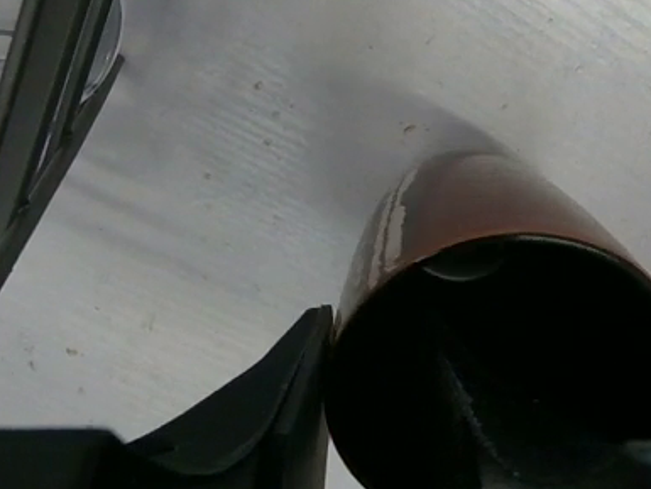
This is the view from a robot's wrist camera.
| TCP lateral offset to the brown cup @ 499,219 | 2.2 centimetres to the right |
